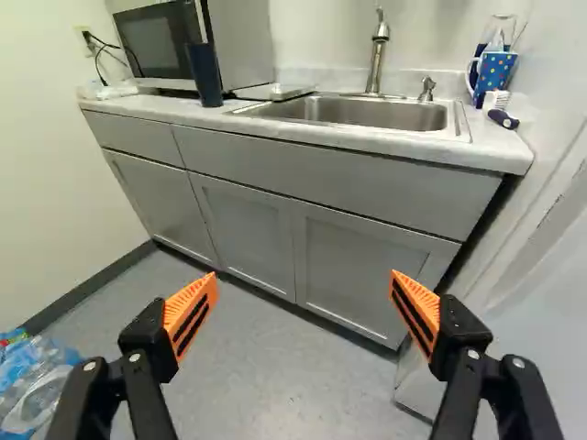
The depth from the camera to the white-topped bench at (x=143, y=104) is 30.9 in.
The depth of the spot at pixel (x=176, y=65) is 31.9 in.
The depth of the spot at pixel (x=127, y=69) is 41.4 in.
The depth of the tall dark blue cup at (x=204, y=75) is 26.2 in.
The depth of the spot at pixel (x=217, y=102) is 28.5 in.
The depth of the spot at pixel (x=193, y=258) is 48.9 in.
